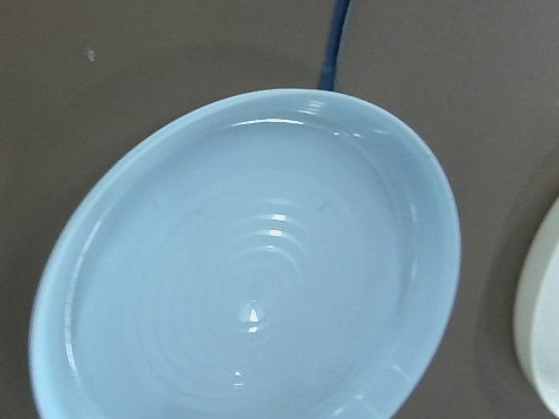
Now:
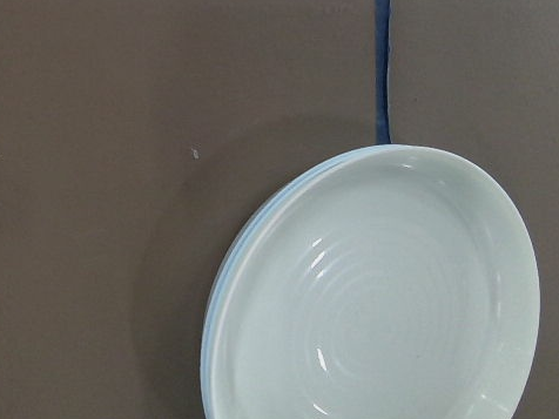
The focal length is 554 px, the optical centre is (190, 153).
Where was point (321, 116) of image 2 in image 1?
[257, 47]
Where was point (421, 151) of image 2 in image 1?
[362, 110]
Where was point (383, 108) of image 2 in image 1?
[333, 54]
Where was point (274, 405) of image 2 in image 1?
[134, 364]
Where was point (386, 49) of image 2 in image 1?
out of view
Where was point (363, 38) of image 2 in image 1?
out of view
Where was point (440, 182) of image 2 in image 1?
[379, 152]
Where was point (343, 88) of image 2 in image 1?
[290, 19]
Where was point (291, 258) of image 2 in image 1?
[185, 203]
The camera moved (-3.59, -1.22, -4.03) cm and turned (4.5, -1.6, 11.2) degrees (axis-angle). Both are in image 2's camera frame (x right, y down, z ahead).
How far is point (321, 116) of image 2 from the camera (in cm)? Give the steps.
In image 1: (257, 47)
Lens distortion: small
Without the rotation = (257, 47) rotated by (-4.5, 1.6, -11.2) degrees = (254, 79)
Parallax in x = 254 − 321 = -67 px
Pixels from centre = 254 − 190 = 64 px
Depth = (focal length × move right − pixels from centre × move ahead) / parallax = (554 × (-3.59) − 64 × (-4.03)) / (-67) = (-1988.86 − (-257.92)) / (-67) = -1730.94 / (-67) = 25.8 cm
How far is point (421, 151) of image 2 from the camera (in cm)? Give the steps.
In image 1: (362, 110)
Lens distortion: small
Without the rotation = (362, 110) rotated by (-4.5, 1.6, -11.2) degrees = (371, 119)
Parallax in x = 371 − 421 = -50 px
Pixels from centre = 371 − 190 = 181 px
Depth = (focal length × move right − pixels from centre × move ahead) / parallax = (554 × (-3.59) − 181 × (-4.03)) / (-50) = (-1988.86 − (-729.43)) / (-50) = -1259.43 / (-50) = 25.2 cm
